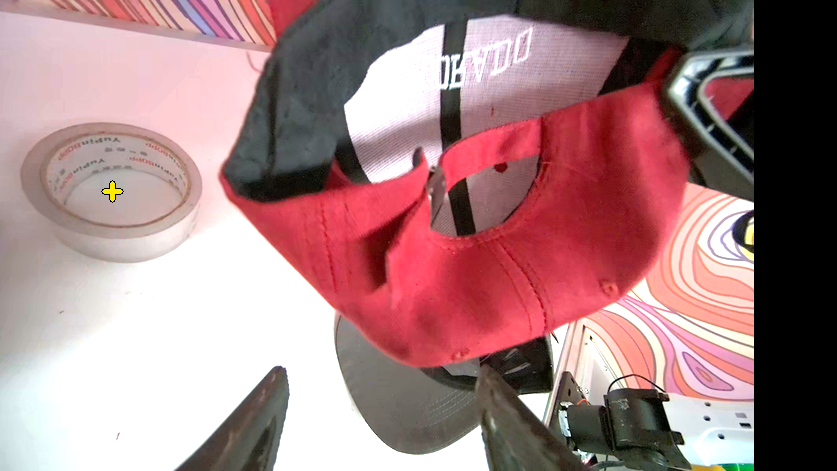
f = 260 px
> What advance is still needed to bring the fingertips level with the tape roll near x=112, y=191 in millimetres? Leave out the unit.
158
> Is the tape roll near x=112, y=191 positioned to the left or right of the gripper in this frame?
left
